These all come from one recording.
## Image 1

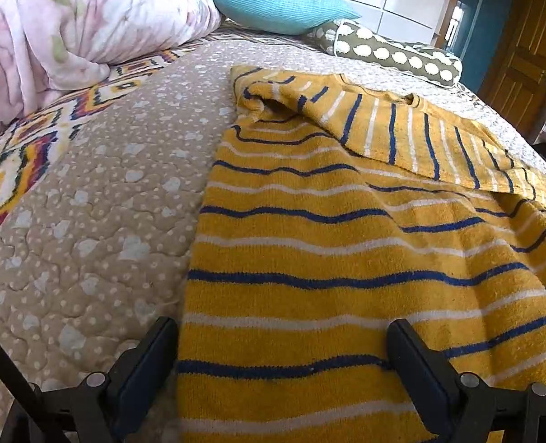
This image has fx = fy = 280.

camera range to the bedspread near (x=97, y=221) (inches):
5.3
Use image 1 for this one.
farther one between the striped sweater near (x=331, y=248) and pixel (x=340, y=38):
pixel (x=340, y=38)
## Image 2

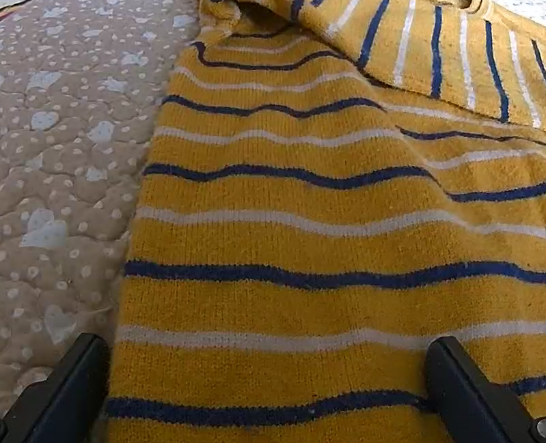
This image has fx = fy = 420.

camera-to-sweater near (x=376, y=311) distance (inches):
4.4
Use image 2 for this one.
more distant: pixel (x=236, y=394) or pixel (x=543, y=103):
pixel (x=543, y=103)
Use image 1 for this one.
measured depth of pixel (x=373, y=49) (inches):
21.7
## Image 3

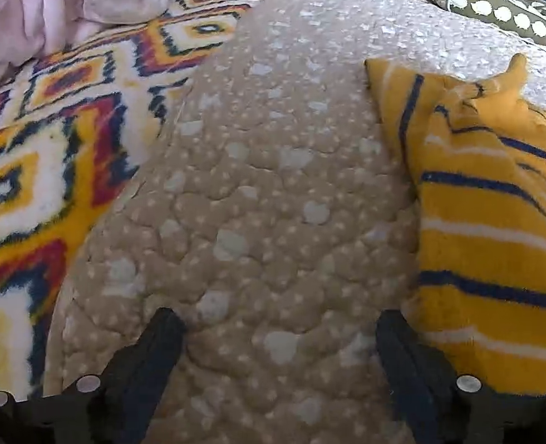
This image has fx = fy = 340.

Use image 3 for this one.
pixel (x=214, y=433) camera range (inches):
3.5
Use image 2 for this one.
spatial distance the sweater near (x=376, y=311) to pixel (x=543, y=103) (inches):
7.5
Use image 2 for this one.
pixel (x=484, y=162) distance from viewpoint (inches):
6.5
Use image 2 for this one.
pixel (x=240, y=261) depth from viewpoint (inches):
4.7
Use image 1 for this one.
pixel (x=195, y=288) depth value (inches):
4.3
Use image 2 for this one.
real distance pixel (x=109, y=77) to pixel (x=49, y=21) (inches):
3.7
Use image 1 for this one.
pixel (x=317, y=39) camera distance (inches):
23.9
